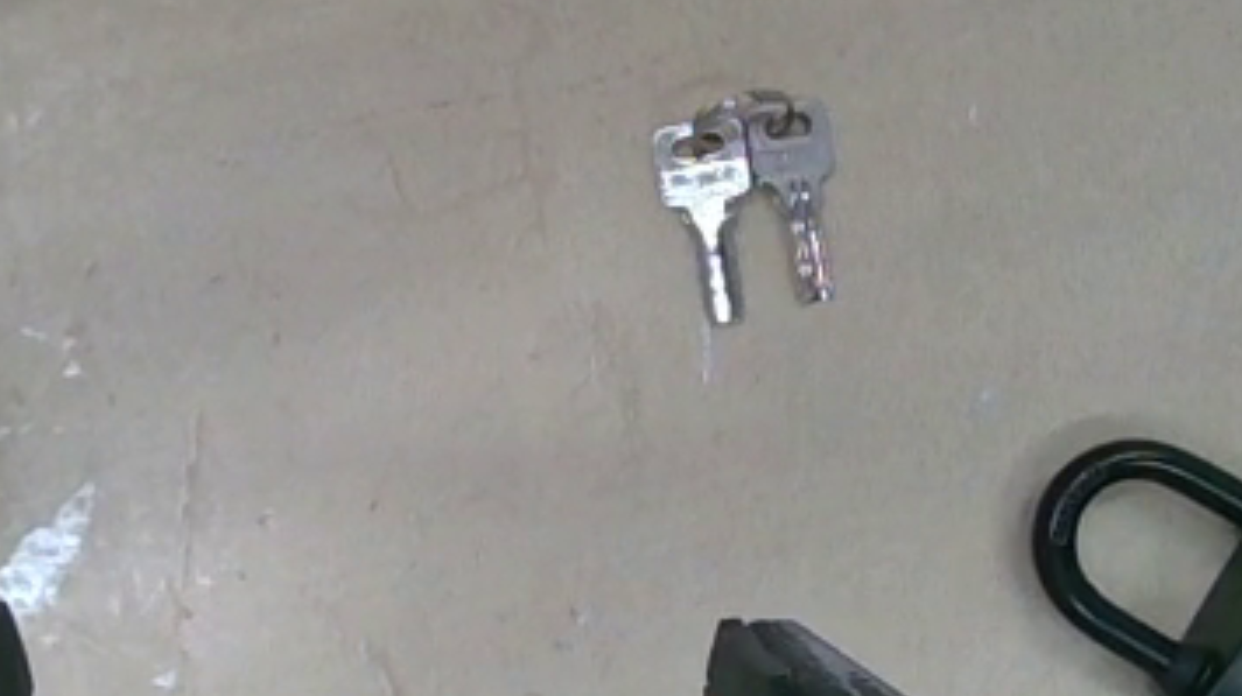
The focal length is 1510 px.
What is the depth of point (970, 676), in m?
0.302
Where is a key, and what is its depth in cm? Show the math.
Location: (697, 148)
Edge pixels: (694, 121), (731, 324)
Size in the image = sqrt((731 - 694)^2 + (324 - 121)^2) = 206 px
Physical size ≈ 4.2 cm
Distance from the camera = focal length * physical size / size in the image = 1510 * 4.2 / 206 = 30.8 cm
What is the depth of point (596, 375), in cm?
30.4
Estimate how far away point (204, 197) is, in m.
0.305
